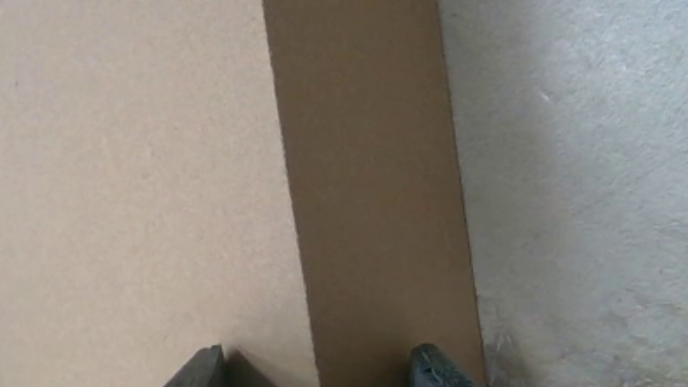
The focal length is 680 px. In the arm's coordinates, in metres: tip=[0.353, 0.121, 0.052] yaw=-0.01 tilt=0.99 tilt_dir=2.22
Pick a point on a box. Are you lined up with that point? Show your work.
Box: at (184, 52)
Where the gripper would land, going straight down: (327, 355)
Offset right in the image ≈ -0.026 m
Offset up in the image ≈ 0.065 m
Image right, in the arm's axes = (cos(yaw), sin(yaw)) = (cos(-0.01), sin(-0.01)) = (1.000, -0.010)
Image up, in the arm's axes = (-sin(yaw), cos(yaw)) = (0.010, 1.000)
Move = offset right × image right + offset up × image up = -0.026 × (1.000, -0.010) + 0.065 × (0.010, 1.000) = (-0.025, 0.065) m
New position = tip + move = (0.353, 0.121) + (-0.025, 0.065) = (0.328, 0.186) m
Length of the move = √((-0.025)² + 0.065²) = 0.070 m
Lined up (within 0.02 m)? 0.070 ≥ 0.02, so no
